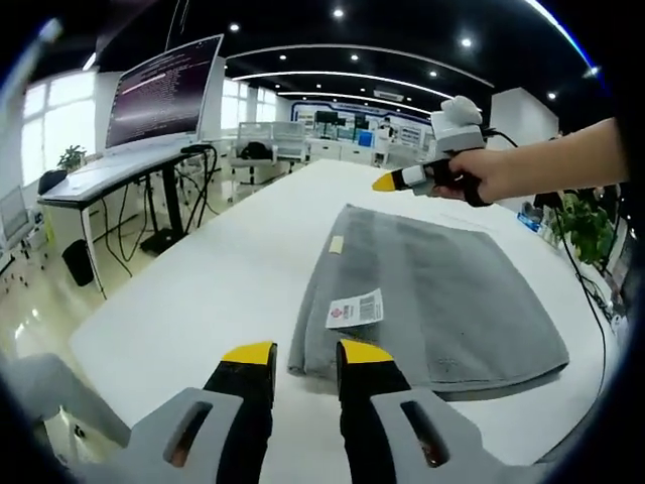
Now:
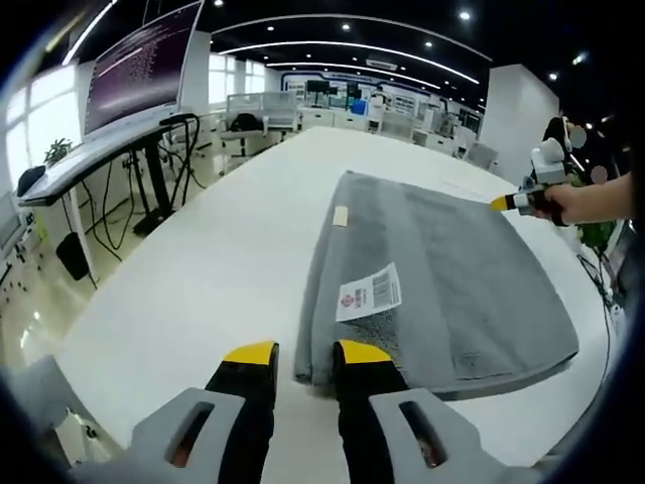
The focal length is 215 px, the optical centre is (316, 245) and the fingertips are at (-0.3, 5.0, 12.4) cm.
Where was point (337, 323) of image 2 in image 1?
[327, 330]
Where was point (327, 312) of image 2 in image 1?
[319, 320]
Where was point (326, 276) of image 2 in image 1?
[319, 293]
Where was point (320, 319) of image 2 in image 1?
[314, 325]
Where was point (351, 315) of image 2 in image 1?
[339, 324]
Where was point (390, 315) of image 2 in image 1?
[373, 327]
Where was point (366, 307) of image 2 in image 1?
[352, 319]
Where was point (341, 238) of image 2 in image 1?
[334, 263]
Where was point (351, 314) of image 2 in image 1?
[339, 323]
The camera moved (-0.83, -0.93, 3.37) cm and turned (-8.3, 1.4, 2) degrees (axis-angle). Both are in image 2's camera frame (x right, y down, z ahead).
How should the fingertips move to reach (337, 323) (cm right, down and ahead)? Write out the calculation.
Match in image 1: (327, 330)
Lens distortion: small
Corrected for the turn = (327, 330) rotated by (8.3, -1.4, -2) degrees = (324, 295)
Disparity in y = 295 - 323 = -28 px
Pixels from centre = 295 - 245 = 50 px
Depth = (focal length · move down - pixels from centre · move ahead) / disparity = (215 · (-0.93) - 50 · 3.37) / (-28) = (-199.95 - 168.5) / (-28) = -368.45 / (-28) = 13.2 cm
Right of the camera ≈ 1.4 cm
Down from the camera ≈ 5.0 cm
From the fingertips = (right, down, depth) - fingertips = (1.4, 5.0, 13.2) - (-0.3, 5.0, 12.4) = (1.7, 0.0, 0.8) cm
If I closed now, would that point be between the fingertips? maybe
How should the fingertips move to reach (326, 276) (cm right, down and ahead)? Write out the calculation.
Match in image 1: (319, 293)
Lens distortion: small
Corrected for the turn = (319, 293) rotated by (8.3, -1.4, -2) degrees = (315, 261)
Disparity in y = 261 - 276 = -15 px
Pixels from centre = 261 - 245 = 16 px
Depth = (focal length · move down - pixels from centre · move ahead) / disparity = (215 · (-0.93) - 16 · 3.37) / (-15) = (-199.95 - 53.92) / (-15) = -253.87 / (-15) = 16.9 cm
Right of the camera = (x - centre x) · depth / focal length = (326 - 316) · 16.9 / 215 = 0.8 cm
Down from the camera = (y - centre y) · depth / focal length = (276 - 245) · 16.9 / 215 = 2.4 cm
From the fingertips = (right, down, depth) - fingertips = (0.8, 2.4, 16.9) - (-0.3, 5.0, 12.4) = (1.1, -2.6, 4.5) cm
If I closed now, would that point be between the fingertips? no
